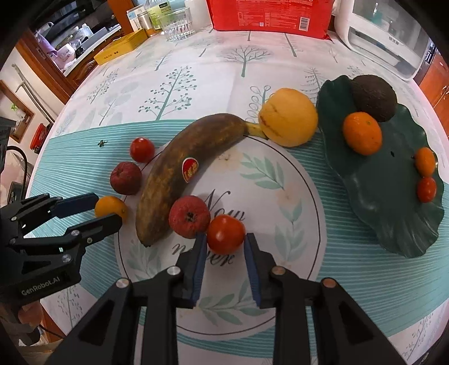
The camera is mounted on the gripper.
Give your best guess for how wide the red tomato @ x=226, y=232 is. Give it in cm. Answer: 2.7 cm.
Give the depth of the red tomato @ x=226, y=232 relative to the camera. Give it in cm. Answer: 11.6 cm.
